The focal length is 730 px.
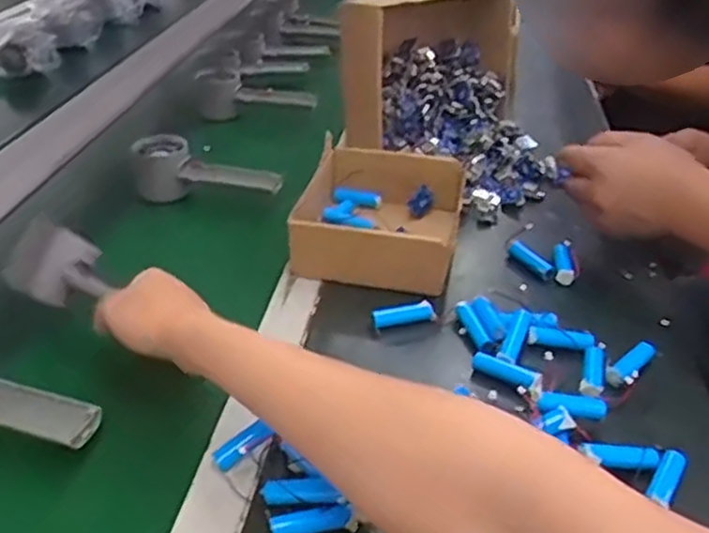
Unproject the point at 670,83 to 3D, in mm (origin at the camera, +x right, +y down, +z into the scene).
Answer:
(536, -310, 1245)

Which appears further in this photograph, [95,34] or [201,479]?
[95,34]

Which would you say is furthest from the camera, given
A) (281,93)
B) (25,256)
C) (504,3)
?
(281,93)

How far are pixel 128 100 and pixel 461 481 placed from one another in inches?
28.99

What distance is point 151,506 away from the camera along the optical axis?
18.83 inches

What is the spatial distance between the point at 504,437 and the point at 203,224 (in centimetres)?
51.2

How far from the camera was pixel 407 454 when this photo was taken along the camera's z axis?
32.3cm

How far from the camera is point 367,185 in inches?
29.08

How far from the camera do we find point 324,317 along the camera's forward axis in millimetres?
605

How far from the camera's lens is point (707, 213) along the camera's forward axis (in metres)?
0.60

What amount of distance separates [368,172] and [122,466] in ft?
1.23

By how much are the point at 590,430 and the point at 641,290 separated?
25.5 cm

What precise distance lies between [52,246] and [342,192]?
0.931ft

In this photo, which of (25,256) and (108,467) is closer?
(108,467)

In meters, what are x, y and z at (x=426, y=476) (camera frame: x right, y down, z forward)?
(0.031, 0.091, 0.318)

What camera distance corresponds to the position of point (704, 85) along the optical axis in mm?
1140

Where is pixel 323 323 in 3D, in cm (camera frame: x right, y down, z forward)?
(-2.6, 4.7, 60.2)

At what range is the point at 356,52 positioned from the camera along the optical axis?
79.0 cm

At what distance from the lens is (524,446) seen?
0.30m

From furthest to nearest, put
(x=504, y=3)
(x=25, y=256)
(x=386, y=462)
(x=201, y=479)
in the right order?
(x=504, y=3) → (x=25, y=256) → (x=201, y=479) → (x=386, y=462)

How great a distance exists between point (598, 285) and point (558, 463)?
46.1cm

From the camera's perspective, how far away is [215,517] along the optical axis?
435mm

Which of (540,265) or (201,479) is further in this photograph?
(540,265)
